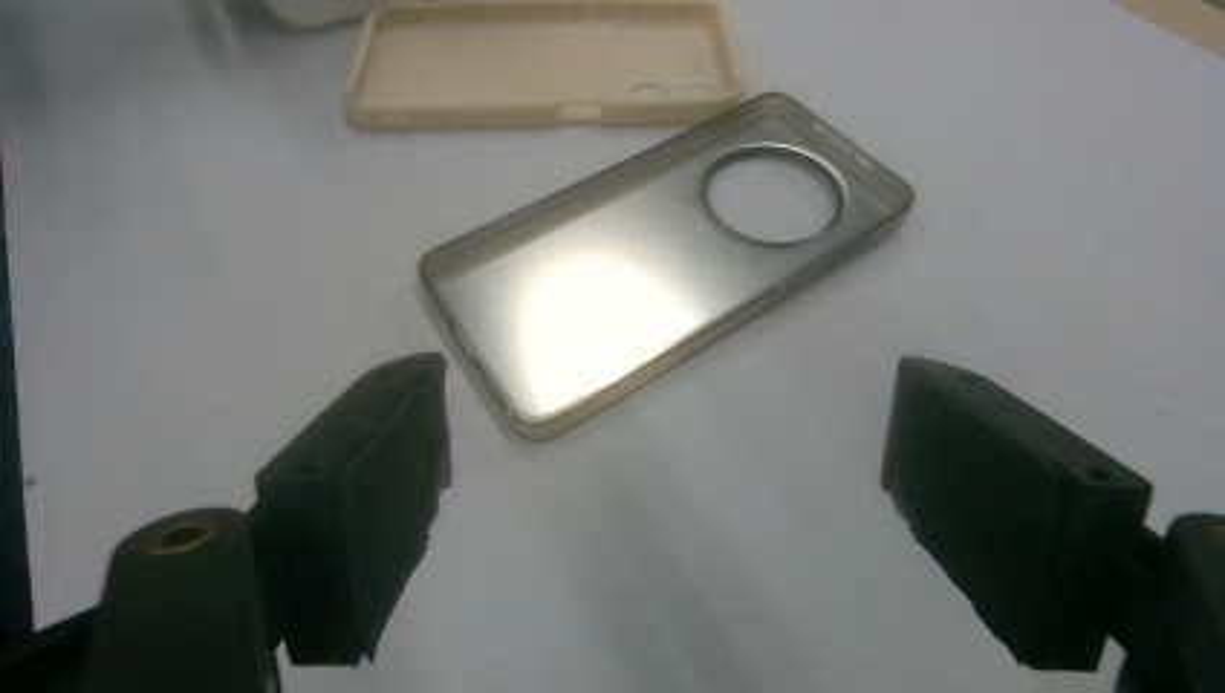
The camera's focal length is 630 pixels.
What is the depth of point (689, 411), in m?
0.191
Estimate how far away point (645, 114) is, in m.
0.261
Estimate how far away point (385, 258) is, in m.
0.223
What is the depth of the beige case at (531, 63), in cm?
28.2
